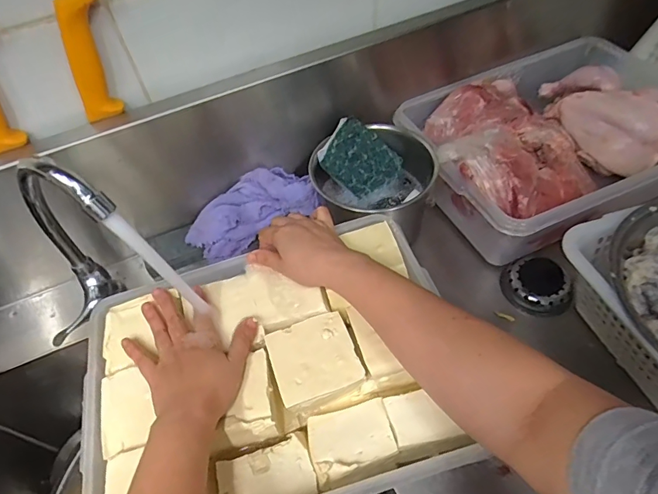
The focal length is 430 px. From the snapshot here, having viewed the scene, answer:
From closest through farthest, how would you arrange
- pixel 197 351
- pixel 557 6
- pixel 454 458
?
pixel 454 458
pixel 197 351
pixel 557 6

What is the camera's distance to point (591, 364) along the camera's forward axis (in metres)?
0.491

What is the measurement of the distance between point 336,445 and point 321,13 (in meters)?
0.548

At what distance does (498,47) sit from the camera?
29.22 inches

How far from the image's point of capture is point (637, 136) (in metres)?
0.593

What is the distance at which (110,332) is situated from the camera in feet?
1.464

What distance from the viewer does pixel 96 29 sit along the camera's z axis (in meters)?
0.422

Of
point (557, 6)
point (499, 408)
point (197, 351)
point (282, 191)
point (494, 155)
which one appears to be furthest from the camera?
point (557, 6)

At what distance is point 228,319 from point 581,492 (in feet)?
1.041

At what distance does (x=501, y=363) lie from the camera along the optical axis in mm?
317

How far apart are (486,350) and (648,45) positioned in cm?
65.4

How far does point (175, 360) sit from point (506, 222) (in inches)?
14.68

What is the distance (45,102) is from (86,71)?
6.5 centimetres

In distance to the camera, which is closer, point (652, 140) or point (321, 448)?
point (321, 448)

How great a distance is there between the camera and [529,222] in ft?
1.608

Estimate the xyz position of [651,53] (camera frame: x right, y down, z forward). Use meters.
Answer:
(0.490, -0.295, 0.685)

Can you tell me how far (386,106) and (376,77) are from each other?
0.190 ft

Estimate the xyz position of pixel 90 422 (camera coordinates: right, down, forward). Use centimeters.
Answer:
(-22.1, 16.3, 38.9)

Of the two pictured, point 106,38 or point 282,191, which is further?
point 282,191

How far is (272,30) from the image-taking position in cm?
65.8

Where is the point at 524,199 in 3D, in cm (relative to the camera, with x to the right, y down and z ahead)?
(22.1, -5.3, 50.2)

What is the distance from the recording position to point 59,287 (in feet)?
2.023

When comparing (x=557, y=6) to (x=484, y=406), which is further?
(x=557, y=6)
